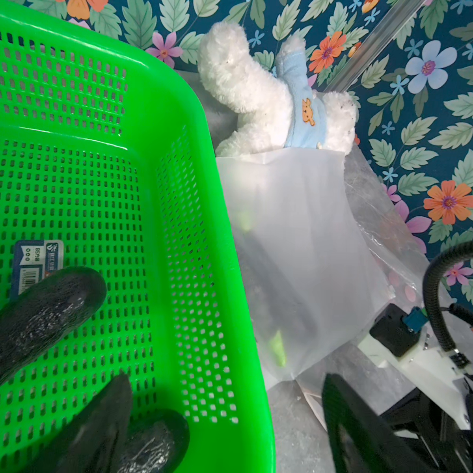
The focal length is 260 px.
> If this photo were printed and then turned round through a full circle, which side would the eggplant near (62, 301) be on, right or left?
Left.
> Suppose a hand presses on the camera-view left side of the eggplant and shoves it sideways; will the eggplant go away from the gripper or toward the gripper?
Toward the gripper.
